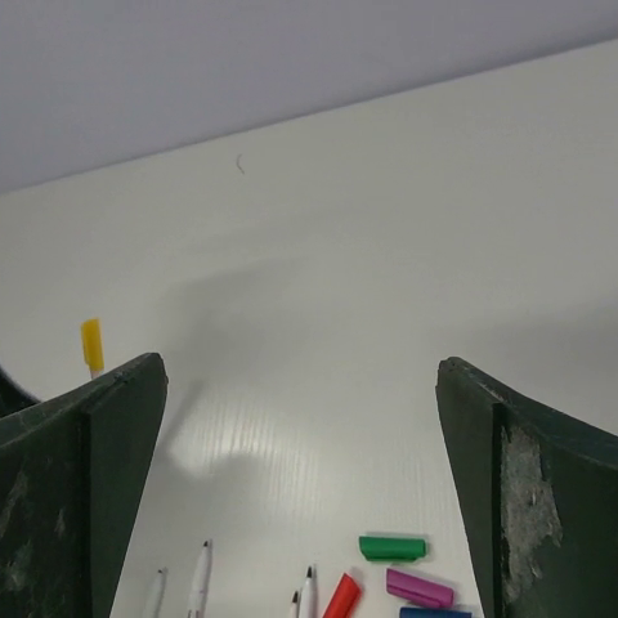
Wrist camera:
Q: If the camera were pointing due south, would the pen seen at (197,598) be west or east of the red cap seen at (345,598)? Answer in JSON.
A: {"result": "east"}
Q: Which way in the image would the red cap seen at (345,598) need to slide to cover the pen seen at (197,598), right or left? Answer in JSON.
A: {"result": "left"}
